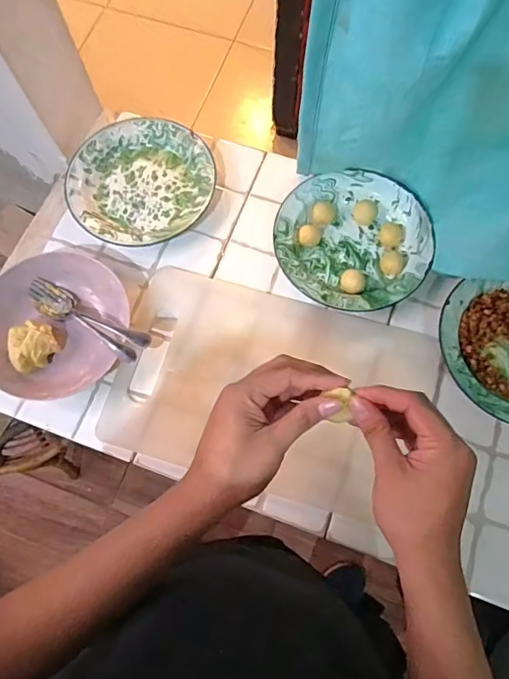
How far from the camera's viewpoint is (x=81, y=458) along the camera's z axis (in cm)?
142.8

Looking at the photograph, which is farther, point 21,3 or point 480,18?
point 21,3

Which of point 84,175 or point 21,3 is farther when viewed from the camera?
point 84,175

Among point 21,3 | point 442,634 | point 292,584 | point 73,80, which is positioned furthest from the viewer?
point 73,80

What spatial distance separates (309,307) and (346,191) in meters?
0.186

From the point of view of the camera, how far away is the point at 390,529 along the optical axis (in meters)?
0.347

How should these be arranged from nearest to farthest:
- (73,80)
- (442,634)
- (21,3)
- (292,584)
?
(442,634), (292,584), (21,3), (73,80)

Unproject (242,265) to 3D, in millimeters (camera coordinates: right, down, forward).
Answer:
(-18, -105, 667)

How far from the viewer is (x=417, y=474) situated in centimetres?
34.2

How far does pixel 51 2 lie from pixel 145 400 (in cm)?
51.6

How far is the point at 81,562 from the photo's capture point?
0.354m

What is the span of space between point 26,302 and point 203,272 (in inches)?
9.38

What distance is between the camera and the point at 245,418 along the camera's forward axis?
14.36 inches

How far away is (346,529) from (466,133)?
464 mm

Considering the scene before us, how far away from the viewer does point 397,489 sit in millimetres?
346

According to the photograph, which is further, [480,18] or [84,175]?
[84,175]

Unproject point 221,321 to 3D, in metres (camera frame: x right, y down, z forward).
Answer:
(-0.044, -0.024, 0.635)

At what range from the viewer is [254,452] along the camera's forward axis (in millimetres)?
362

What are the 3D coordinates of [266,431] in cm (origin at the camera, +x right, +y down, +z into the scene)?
(1.0, 7.2, 36.8)

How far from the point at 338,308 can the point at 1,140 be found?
1.938 feet

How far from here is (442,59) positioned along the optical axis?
14.34 inches

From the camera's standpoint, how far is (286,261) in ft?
2.079

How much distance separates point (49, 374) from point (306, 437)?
1.113ft
